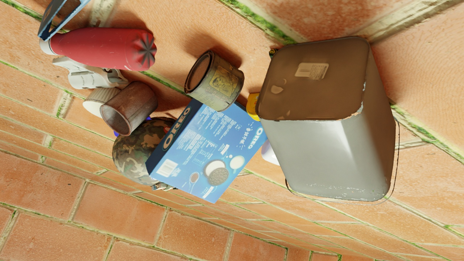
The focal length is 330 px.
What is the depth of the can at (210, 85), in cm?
61.2
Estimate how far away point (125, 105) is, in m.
0.75
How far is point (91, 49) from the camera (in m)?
0.59
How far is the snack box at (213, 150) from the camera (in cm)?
76.1
